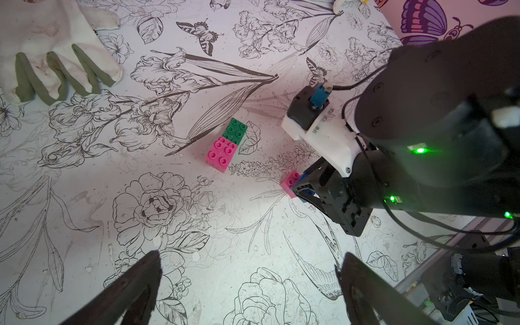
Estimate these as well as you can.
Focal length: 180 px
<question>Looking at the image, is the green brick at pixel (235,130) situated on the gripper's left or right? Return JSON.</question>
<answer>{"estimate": "left"}</answer>
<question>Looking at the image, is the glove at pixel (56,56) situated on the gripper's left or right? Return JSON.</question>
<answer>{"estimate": "left"}</answer>
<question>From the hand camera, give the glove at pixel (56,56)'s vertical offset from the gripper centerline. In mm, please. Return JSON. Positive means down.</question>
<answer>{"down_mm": -94}</answer>
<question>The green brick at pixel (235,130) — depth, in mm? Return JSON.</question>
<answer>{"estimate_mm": 306}</answer>
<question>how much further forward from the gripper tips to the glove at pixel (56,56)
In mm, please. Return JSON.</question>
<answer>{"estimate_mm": 254}</answer>
